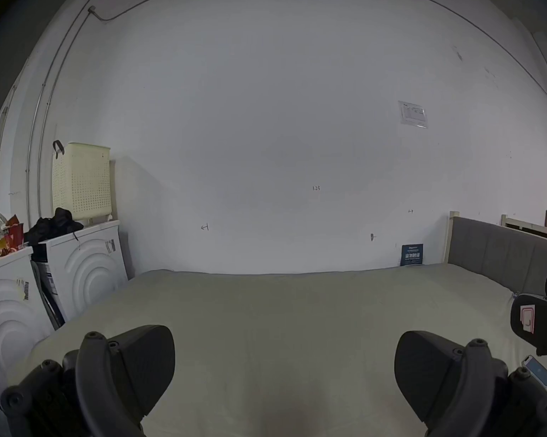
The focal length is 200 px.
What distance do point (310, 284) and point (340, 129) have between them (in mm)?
847

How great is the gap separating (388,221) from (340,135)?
1.833ft

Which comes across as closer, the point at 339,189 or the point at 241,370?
the point at 241,370

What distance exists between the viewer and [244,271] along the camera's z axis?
1182 millimetres

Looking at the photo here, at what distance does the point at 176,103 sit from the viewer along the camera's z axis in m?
1.117

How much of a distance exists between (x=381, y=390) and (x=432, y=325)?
13.25 inches

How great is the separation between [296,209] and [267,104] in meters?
0.634

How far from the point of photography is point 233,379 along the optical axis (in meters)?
0.373

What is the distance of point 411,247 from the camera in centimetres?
103.1

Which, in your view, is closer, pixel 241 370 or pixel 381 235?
pixel 241 370

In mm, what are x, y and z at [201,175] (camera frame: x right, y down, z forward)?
(-434, -261, 1152)

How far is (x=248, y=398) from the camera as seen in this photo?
316 mm

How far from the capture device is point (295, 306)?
0.719 meters

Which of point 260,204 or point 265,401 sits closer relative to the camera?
point 265,401

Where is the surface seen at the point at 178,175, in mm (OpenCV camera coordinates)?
(-599, -276, 1170)

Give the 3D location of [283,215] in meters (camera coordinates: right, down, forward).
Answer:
(0.053, -0.019, 1.116)

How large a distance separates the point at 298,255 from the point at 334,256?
205mm

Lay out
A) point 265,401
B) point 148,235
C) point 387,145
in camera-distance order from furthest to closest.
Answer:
point 148,235 > point 387,145 > point 265,401

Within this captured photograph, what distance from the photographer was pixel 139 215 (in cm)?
123.1

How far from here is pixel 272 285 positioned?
92.8 cm

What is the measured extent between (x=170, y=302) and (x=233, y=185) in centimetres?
70.2

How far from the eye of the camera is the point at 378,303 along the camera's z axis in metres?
0.667

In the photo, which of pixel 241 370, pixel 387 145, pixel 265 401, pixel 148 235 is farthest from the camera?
pixel 148 235
